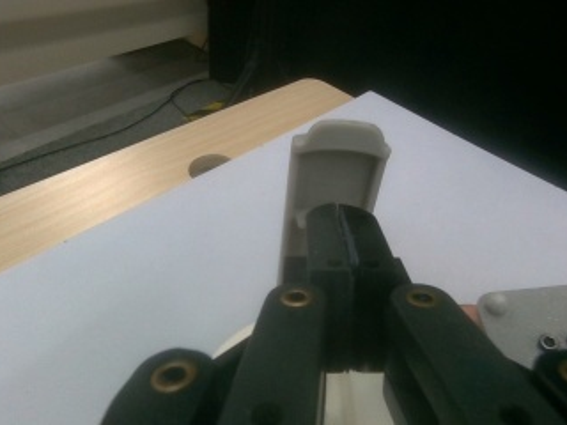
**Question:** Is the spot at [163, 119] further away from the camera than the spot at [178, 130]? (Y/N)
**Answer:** Y

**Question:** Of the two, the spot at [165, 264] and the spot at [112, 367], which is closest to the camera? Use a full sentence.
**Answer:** Out of the spot at [165, 264] and the spot at [112, 367], closest to the camera is the spot at [112, 367].

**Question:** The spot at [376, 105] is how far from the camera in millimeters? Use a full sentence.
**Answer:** The distance from the camera to the spot at [376, 105] is 493 millimetres.

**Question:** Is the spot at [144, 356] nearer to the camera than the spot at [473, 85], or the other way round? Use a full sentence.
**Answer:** Comparing the spot at [473, 85] and the spot at [144, 356], the smaller distance from the camera belongs to the spot at [144, 356].

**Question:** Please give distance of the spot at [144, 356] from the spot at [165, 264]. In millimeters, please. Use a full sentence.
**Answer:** The vector from the spot at [144, 356] to the spot at [165, 264] has a length of 70 millimetres.

